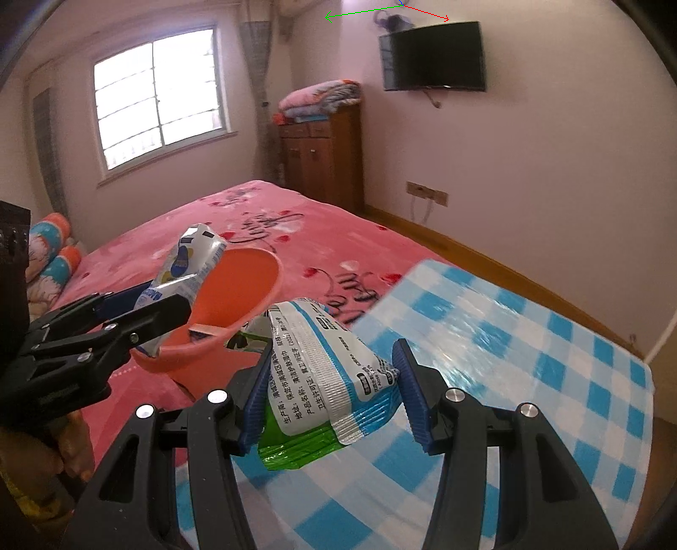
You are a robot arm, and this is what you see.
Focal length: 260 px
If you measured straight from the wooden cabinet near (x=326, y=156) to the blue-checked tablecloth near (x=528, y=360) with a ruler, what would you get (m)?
Roughly 2.0 meters

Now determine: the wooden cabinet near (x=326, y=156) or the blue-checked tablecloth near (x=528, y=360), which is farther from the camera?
The wooden cabinet

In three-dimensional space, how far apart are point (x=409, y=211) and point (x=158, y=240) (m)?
Roughly 1.7 meters

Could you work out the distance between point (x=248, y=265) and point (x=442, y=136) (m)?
Roughly 1.5 meters

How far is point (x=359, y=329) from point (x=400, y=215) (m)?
Roughly 1.7 meters

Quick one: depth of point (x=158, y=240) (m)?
Roughly 1.0 meters

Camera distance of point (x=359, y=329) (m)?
Roughly 0.4 meters

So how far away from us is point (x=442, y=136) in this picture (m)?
Roughly 1.3 meters

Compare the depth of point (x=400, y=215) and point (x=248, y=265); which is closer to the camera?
Point (x=248, y=265)

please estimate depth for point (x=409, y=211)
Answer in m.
Roughly 1.9 meters

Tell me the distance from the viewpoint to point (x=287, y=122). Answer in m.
Roughly 2.1 meters

